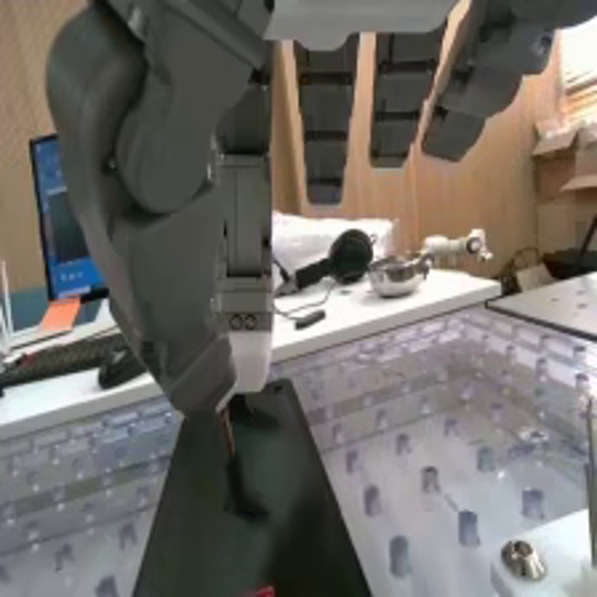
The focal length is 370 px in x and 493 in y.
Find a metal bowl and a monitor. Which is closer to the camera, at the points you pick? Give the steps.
Metal bowl: pixel (401, 275), depth ≈ 68.0 cm
Monitor: pixel (70, 270), depth ≈ 88.8 cm
Compare the depths: 68.0 < 88.8
Closer: metal bowl
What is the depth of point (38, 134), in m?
2.39
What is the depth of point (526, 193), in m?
2.83
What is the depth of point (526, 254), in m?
2.86
